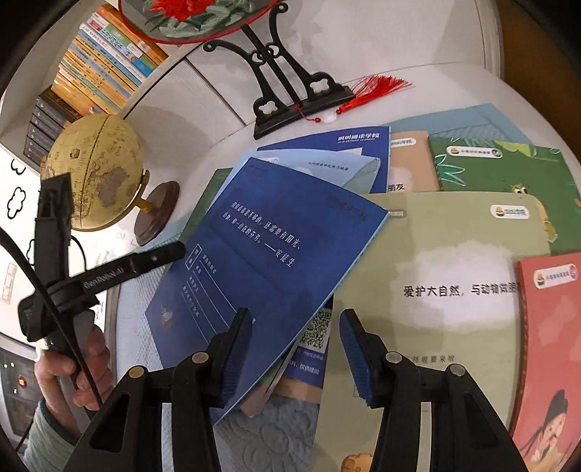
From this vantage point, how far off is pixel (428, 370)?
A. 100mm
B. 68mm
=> B.
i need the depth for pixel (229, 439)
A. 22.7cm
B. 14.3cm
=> B.
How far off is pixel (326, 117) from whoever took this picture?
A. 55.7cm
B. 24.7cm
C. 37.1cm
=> B.
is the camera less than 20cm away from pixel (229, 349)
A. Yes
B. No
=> A.
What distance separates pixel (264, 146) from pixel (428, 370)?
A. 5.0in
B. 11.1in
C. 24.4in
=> B.
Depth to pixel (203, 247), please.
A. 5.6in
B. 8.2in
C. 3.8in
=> B.
